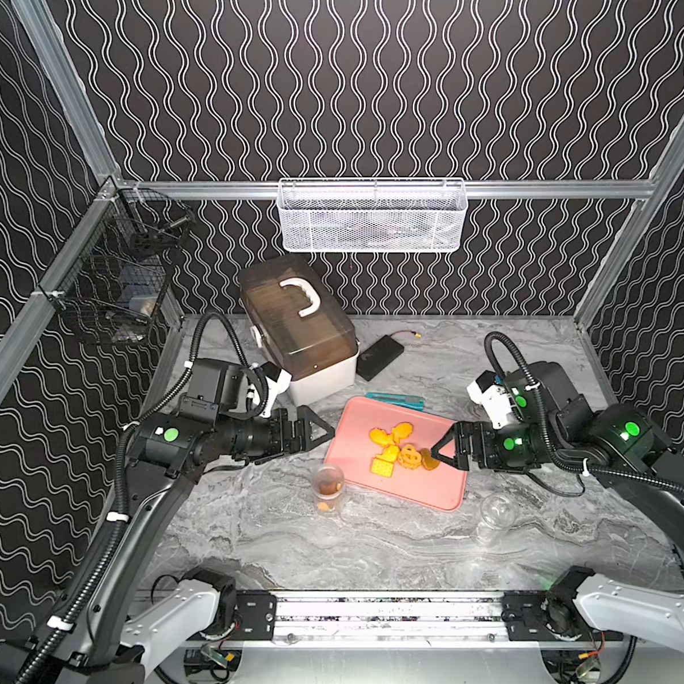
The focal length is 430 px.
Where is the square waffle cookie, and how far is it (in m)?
(378, 466), 0.927 m
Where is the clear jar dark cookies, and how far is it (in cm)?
(328, 484), 85.1 cm
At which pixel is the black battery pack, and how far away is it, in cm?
(383, 351), 112.2 cm
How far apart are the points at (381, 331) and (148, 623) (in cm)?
85.1
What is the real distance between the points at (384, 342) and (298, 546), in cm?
55.0
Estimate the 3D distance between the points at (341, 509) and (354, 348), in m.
0.348
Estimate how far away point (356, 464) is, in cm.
93.1
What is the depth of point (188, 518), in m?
0.875
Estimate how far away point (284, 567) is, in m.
0.816
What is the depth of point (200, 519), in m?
0.873
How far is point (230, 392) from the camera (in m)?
0.556
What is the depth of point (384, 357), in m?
1.103
